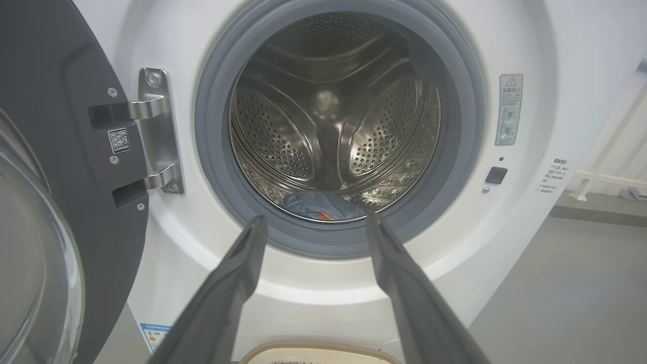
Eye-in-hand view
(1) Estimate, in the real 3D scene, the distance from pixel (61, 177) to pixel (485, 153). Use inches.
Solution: 15.4 inches
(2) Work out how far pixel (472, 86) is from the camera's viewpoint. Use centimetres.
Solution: 24.5 centimetres
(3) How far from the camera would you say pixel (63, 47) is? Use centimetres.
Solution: 14.5 centimetres
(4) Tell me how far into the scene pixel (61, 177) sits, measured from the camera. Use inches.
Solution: 6.4 inches
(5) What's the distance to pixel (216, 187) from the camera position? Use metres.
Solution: 0.285 metres
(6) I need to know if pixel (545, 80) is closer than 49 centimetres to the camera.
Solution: yes
